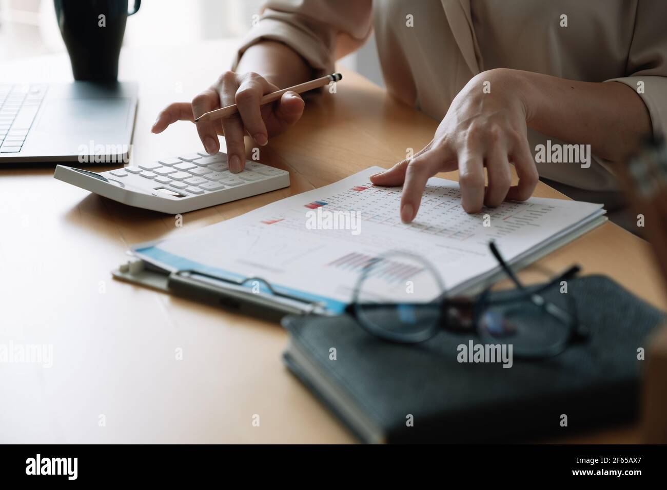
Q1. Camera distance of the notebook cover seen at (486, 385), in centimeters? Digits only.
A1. 47.9

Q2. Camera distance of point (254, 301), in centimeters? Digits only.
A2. 58.2

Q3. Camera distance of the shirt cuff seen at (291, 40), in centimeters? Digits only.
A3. 104.9

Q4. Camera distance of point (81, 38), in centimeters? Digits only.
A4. 108.8

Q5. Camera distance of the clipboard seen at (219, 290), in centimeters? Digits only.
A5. 59.2

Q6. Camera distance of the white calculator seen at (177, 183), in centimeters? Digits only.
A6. 76.4

